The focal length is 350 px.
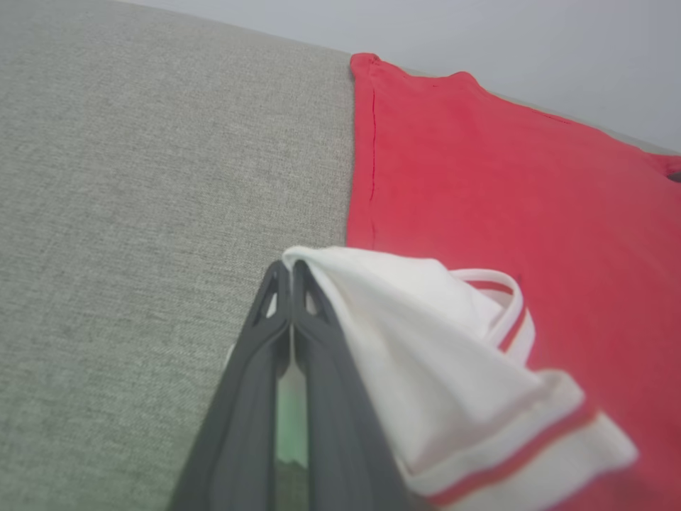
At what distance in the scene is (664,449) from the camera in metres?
0.15

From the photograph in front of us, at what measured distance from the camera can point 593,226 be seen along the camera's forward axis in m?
0.21

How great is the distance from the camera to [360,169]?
0.655 ft

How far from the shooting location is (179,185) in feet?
0.53

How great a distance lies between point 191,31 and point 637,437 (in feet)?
1.27

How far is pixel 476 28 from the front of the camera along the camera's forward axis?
0.44 m

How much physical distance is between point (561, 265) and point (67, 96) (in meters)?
0.29

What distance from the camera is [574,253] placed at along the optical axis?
19.4cm

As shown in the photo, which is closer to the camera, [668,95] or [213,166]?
[213,166]

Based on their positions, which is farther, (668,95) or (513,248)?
(668,95)

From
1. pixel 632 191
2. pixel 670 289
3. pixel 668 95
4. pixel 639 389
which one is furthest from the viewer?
pixel 668 95

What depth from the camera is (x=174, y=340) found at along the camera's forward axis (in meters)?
0.12

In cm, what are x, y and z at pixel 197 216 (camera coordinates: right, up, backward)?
(-6.5, 1.8, -15.4)

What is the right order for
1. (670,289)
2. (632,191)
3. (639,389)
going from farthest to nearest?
(632,191) > (670,289) > (639,389)

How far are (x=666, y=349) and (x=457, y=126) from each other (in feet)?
0.58

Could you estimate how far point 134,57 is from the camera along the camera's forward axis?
228mm

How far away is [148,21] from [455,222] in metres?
0.30

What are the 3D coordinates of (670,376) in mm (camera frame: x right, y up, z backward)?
(150, -55, -166)

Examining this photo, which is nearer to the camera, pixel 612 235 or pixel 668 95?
pixel 612 235

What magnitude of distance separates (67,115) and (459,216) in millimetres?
222

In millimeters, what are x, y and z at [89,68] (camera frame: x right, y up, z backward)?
(-163, 122, -206)

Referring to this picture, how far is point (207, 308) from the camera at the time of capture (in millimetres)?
131

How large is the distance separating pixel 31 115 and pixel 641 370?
32.6 centimetres
